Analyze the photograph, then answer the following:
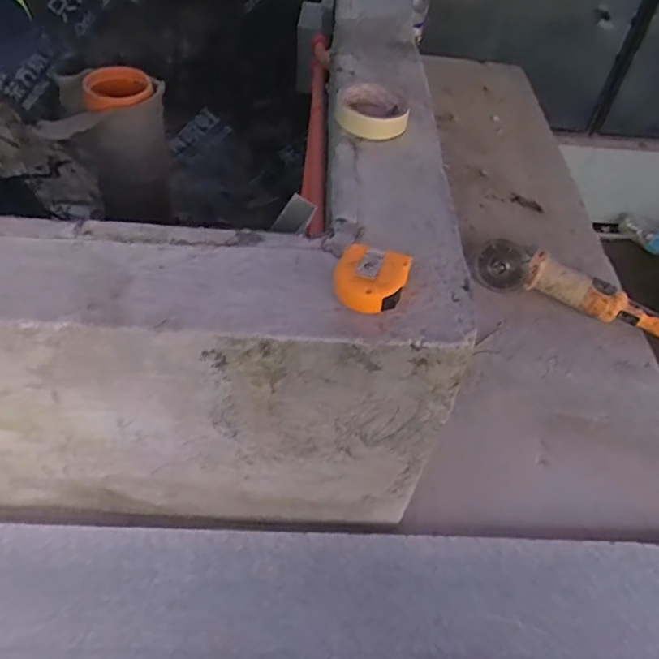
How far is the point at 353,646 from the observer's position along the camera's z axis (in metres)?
0.634

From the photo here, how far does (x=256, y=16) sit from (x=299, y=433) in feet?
4.795

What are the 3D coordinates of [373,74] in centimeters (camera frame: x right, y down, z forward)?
(6.0, -34.7, 76.6)

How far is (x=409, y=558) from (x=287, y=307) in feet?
1.333

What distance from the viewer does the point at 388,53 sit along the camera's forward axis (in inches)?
31.87

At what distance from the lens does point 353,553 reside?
27.06 inches

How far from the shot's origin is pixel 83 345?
45.8cm

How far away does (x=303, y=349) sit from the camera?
457 mm

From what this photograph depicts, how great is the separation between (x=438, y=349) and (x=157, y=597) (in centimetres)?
45.9

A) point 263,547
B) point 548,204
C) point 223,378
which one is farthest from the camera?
point 548,204

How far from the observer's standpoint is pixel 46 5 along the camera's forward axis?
5.307ft

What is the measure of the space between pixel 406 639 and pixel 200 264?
0.483m

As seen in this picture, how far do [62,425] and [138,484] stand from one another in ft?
0.475

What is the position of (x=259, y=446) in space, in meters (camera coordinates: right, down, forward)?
(-0.073, 0.122, 0.585)

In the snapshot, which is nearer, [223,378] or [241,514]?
[223,378]

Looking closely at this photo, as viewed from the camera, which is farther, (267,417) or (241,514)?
(241,514)

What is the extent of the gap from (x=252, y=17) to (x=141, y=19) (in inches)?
12.66

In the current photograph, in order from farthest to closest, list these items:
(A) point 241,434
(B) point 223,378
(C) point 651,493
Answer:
1. (C) point 651,493
2. (A) point 241,434
3. (B) point 223,378

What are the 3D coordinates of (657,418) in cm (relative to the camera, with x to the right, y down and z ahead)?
(52.7, 14.3, 90.4)

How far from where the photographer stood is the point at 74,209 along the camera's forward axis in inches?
84.46

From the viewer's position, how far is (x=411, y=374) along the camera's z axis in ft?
1.594

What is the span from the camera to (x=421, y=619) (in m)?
0.660

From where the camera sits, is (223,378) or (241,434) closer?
(223,378)
